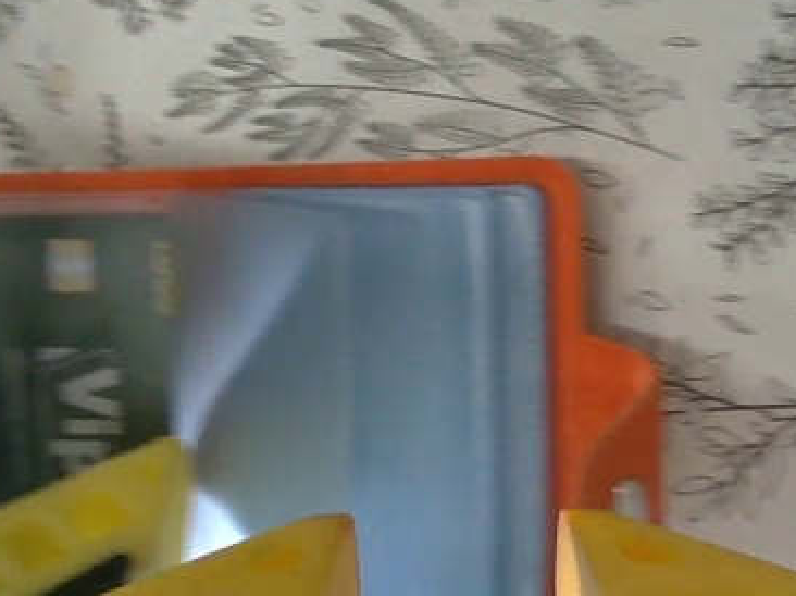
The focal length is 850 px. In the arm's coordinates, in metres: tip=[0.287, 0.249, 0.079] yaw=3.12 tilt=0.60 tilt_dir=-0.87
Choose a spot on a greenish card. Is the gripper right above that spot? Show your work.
Greenish card: at (57, 301)
Spot straight below the gripper: (581, 444)
Gap right in the image ~ -0.108 m
Gap up in the image ~ 0.022 m
Image right, in the arm's axes = (cos(yaw), sin(yaw)) = (cos(3.12), sin(3.12)) = (-1.000, 0.022)
Image up, in the arm's axes = (-sin(yaw), cos(yaw)) = (-0.022, -1.000)
Move = gap right * image right + gap up * image up = -0.108 * (-1.000, 0.022) + 0.022 * (-0.022, -1.000) = (0.108, -0.024) m
Goal = tip + move = (0.287, 0.249) + (0.108, -0.024) = (0.395, 0.225) m
Distance to move = sqrt(0.108**2 + (-0.024)**2) = 0.111 m
Lined up (within 0.02 m)? 0.111 >= 0.02, so no
